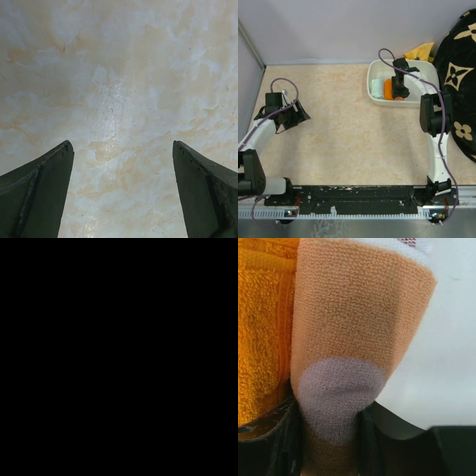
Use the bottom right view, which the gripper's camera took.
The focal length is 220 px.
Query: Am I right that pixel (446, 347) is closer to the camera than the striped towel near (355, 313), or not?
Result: No.
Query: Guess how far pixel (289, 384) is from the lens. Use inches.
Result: About 4.2 inches.
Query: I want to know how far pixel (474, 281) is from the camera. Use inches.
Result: About 5.5 inches.
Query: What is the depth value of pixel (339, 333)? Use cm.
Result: About 8.8 centimeters.
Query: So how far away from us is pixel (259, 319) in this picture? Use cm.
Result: About 8.2 centimeters.
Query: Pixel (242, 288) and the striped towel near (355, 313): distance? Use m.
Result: About 0.043 meters.
